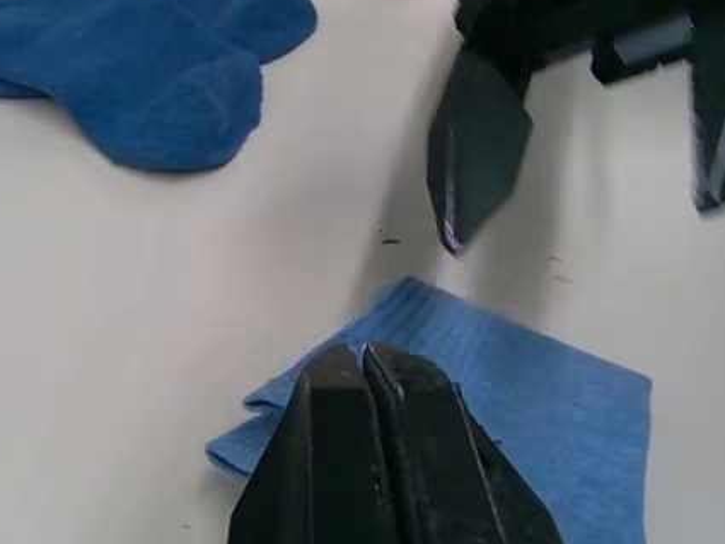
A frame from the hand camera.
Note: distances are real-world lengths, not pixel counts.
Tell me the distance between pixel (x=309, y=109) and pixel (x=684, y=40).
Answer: About 178 millimetres
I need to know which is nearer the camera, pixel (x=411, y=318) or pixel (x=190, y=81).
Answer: Pixel (x=411, y=318)
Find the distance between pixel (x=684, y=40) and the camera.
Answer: About 155 millimetres
